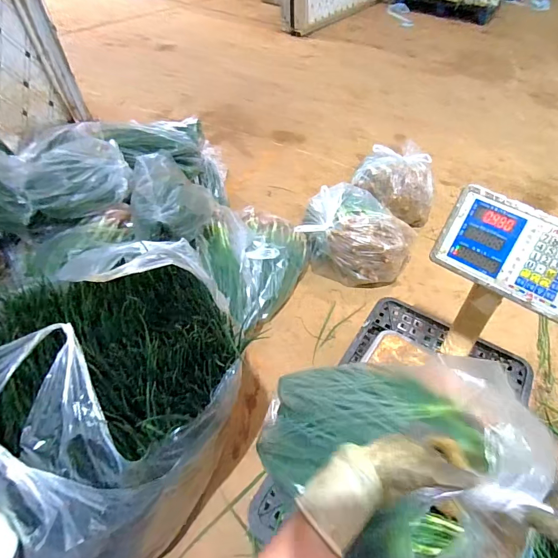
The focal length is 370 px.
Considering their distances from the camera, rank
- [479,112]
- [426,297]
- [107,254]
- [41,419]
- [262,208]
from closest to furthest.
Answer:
[41,419], [107,254], [426,297], [262,208], [479,112]

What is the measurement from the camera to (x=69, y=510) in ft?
1.469

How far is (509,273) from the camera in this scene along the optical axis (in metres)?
0.560

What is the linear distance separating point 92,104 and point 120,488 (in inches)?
77.79

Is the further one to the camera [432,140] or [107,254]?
[432,140]

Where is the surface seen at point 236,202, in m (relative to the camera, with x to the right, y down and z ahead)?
(-0.140, -0.286, 1.377)

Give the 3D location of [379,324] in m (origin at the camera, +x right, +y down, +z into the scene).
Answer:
(0.252, 0.106, 0.878)

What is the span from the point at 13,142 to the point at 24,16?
0.455m

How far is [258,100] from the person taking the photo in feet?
6.225

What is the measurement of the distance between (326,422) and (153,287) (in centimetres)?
34.7

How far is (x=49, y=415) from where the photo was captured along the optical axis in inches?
17.74

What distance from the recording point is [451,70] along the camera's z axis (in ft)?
6.769

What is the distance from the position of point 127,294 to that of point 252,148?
3.549 ft

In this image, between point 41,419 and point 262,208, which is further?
point 262,208

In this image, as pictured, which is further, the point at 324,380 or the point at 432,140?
the point at 432,140

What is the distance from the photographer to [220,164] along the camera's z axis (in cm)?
141.0

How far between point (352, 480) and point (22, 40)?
1.843m

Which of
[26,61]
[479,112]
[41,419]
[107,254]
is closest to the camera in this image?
[41,419]

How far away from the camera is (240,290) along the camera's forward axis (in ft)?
3.059

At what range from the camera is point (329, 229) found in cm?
105.7

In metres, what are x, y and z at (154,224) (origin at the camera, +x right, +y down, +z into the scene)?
(-0.264, -0.125, 0.873)

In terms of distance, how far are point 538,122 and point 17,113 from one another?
239.3cm

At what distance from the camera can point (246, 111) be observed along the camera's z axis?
1851 mm
